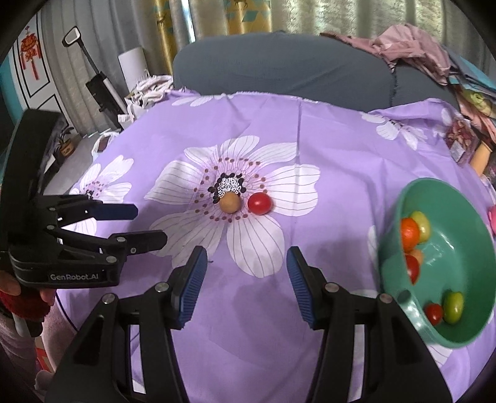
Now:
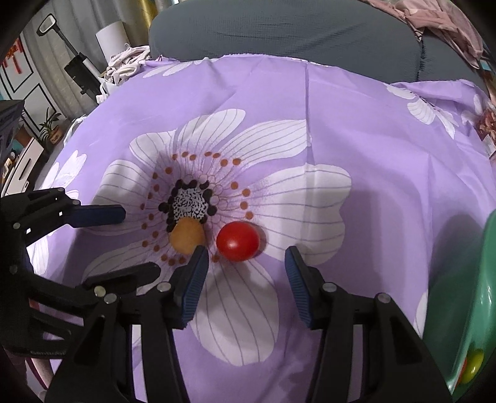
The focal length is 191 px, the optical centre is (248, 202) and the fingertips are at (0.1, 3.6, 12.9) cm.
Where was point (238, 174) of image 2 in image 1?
[259, 170]
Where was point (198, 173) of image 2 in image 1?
[235, 169]
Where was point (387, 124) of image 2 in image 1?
[356, 143]
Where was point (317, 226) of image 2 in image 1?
[301, 195]
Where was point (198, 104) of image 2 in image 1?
[227, 131]
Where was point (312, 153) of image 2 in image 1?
[299, 159]
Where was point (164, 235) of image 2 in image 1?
[211, 205]
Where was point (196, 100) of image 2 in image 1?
[223, 128]
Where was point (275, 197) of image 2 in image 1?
[278, 181]
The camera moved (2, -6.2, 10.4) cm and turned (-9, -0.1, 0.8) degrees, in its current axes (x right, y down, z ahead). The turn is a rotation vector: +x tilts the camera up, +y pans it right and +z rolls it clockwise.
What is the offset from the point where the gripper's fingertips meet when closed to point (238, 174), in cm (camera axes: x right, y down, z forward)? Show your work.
Same point in image 1: (259, 170)
Lens distortion: small
Corrected for the turn = (259, 170) rotated by (9, 0.1, -0.8) degrees = (259, 138)
Parallax in y = 138 - 174 = -36 px
Pixels from centre = 138 - 202 = -64 px
Depth = (focal length * move down - pixels from centre * move ahead) / parallax = (191 * (-6.2) - (-64) * 10.4) / (-36) = (-1184.2 - (-665.6)) / (-36) = -518.6 / (-36) = 14.4 cm
Right of the camera = (x - centre x) * depth / focal length = (238 - 248) * 14.4 / 191 = -0.8 cm
Down from the camera = (y - centre y) * depth / focal length = (174 - 202) * 14.4 / 191 = -2.1 cm
From the fingertips = (right, down, depth) - fingertips = (-0.8, -2.1, 14.4) - (0.1, 3.6, 12.9) = (-0.9, -5.7, 1.5) cm
If I closed now, would that point be between the fingertips? no
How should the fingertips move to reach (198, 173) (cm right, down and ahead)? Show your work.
Same point in image 1: (235, 169)
Lens distortion: small
Corrected for the turn = (235, 169) rotated by (9, 0.1, -0.8) degrees = (234, 137)
Parallax in x = 234 - 198 = 36 px
Pixels from centre = 234 - 248 = -14 px
Depth = (focal length * move right - pixels from centre * move ahead) / parallax = (191 * 2 - (-14) * 10.4) / 36 = (382 - (-145.6)) / 36 = 527.6 / 36 = 14.7 cm
Right of the camera: about -4.0 cm
Down from the camera: about -2.3 cm
From the fingertips = (right, down, depth) - fingertips = (-4.0, -2.3, 14.7) - (0.1, 3.6, 12.9) = (-4.1, -5.9, 1.8) cm
If I closed now, would that point be between the fingertips? no
